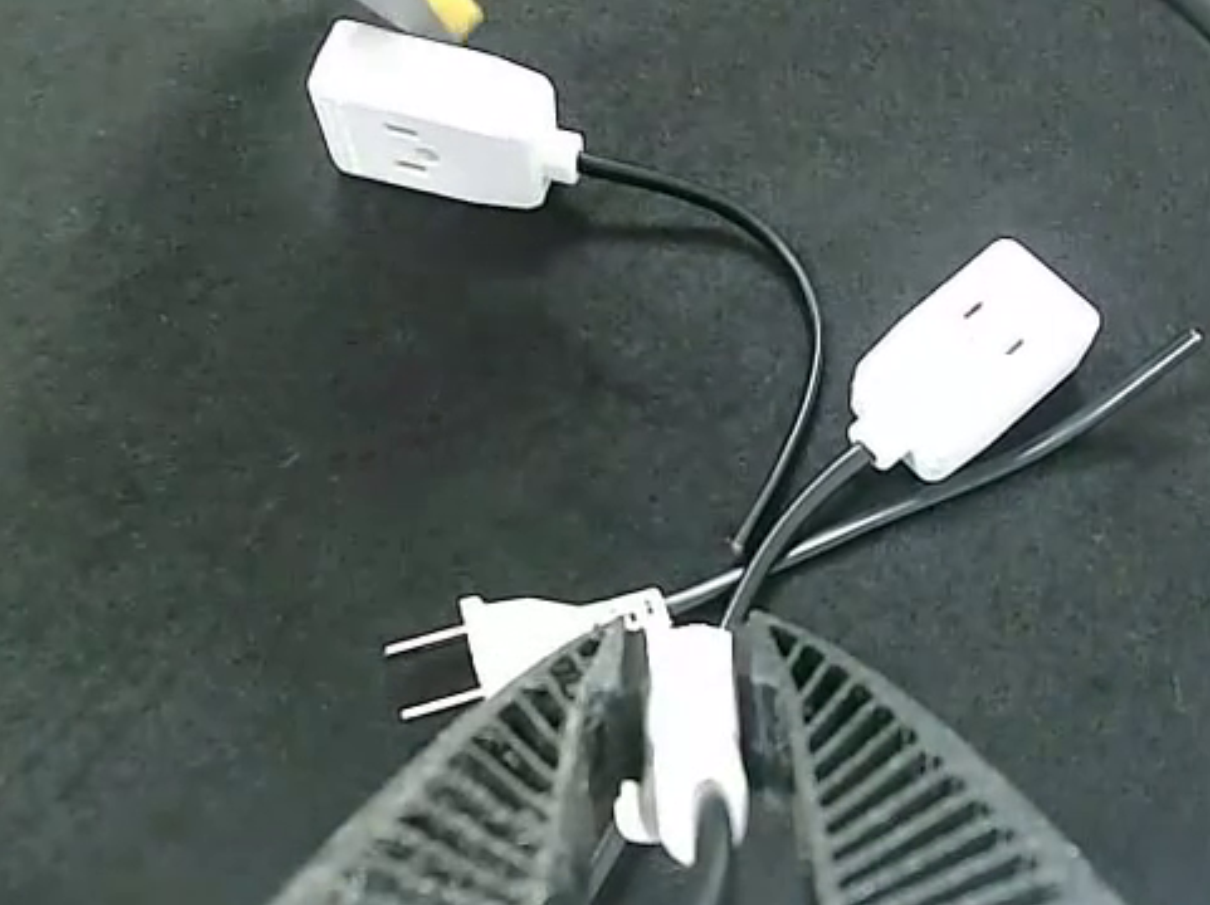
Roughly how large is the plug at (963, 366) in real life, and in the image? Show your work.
Actual span ≈ 5.5 cm
Endpoints: (868, 450), (1062, 279)
Apparent span = √((1062 - 868)² + (450 - 279)²) = 259 px
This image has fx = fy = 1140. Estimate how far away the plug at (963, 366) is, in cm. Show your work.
Distance from the camera = focal length × actual span / apparent span = 1140 × 5.5 / 259 = 24.2 cm
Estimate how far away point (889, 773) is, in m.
0.103
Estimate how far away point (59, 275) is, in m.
0.247
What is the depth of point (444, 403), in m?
0.242
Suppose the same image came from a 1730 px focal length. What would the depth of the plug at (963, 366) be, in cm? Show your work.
Distance from the camera = focal length × actual span / apparent span = 1730 × 5.5 / 259 = 36.7 cm
